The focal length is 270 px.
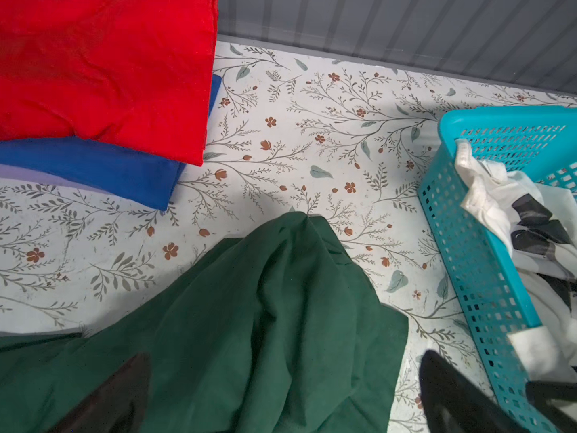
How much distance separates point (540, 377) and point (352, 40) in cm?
49.6

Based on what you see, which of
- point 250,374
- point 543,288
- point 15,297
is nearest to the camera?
point 250,374

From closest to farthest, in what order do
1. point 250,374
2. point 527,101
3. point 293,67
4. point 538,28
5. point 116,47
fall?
point 250,374 < point 116,47 < point 293,67 < point 538,28 < point 527,101

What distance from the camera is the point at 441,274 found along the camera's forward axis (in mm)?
343

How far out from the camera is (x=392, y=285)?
327 mm

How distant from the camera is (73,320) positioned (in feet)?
0.832

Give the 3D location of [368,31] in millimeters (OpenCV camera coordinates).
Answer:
(138, -300, 469)

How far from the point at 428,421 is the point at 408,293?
0.837 ft

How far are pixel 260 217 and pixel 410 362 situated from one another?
0.223m

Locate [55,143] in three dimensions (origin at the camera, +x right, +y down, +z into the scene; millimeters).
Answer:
(-230, -68, 263)

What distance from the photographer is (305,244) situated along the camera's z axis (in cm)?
26.7

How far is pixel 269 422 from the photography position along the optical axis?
18.7 centimetres

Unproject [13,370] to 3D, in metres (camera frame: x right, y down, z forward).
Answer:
(-0.225, 0.117, 0.219)

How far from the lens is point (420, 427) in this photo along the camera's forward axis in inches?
10.85

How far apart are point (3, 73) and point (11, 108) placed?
29 millimetres

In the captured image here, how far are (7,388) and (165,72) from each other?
30.1cm

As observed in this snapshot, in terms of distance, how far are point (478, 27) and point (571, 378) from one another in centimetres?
49.7

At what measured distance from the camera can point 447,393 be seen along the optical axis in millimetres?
80

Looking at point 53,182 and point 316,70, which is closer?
point 53,182

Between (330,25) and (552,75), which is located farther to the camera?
(552,75)

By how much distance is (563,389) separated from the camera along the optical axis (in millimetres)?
200

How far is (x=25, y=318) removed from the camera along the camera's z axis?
24.7 cm
